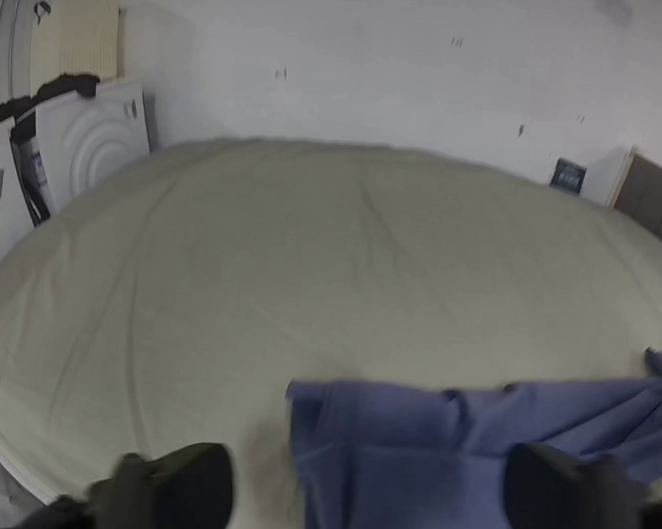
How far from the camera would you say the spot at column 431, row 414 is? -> 18.0 cm.
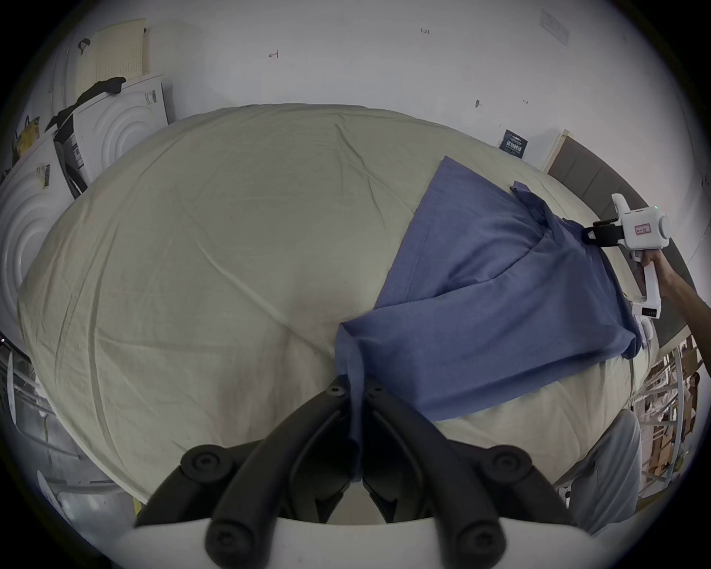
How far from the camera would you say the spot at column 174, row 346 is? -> 10.7 cm.
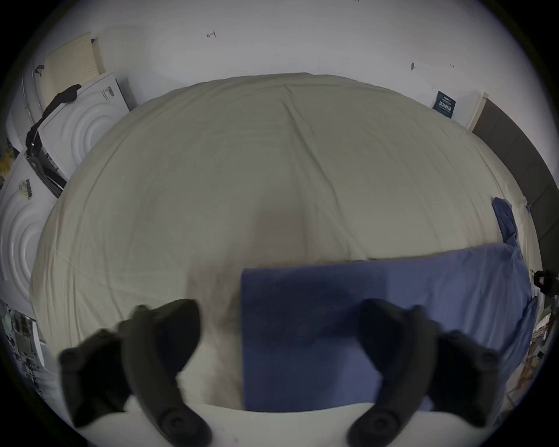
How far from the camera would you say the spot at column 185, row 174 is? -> 18.0 cm.
